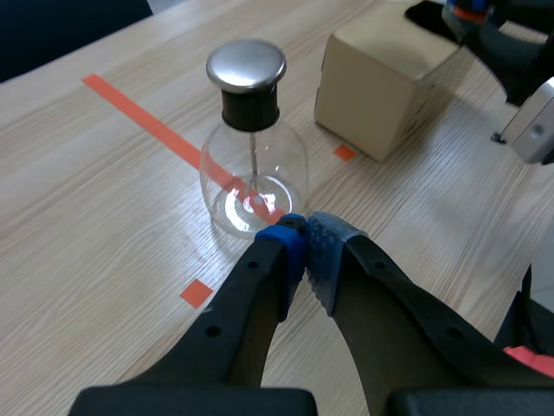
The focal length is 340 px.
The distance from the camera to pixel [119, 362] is 25.3 cm.
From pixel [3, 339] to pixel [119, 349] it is 9.0 cm.
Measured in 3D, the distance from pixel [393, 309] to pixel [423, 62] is 29.7 cm.
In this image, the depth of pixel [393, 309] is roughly 6.8 cm.
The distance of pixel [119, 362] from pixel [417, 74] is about 33.4 cm.
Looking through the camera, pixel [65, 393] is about 24.1 cm away.
